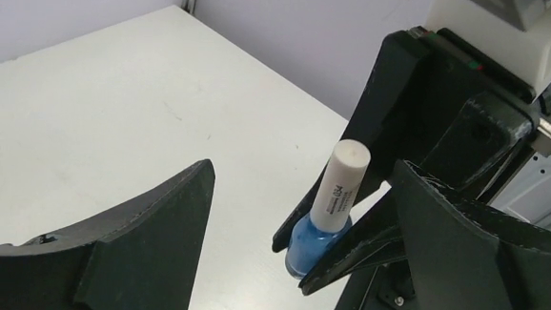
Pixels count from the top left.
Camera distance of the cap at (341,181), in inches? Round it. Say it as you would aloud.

Six inches.

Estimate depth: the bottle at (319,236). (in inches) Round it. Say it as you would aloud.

Seven inches.

